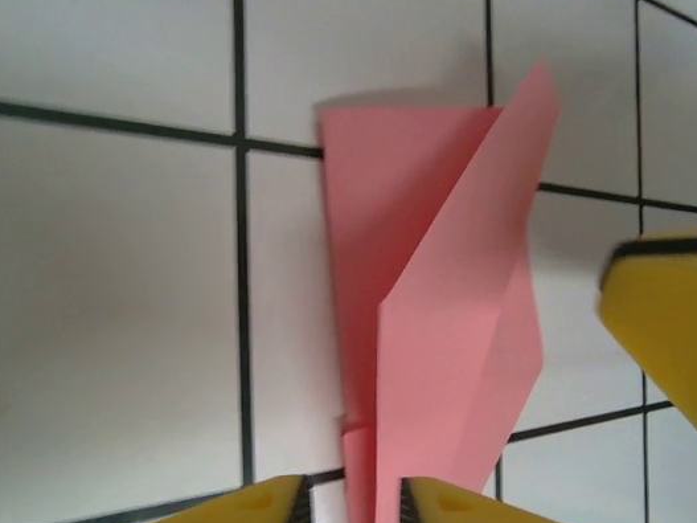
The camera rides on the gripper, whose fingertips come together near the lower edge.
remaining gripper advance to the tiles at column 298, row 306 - 7.3 centimeters.
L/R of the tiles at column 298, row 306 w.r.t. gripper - Left.
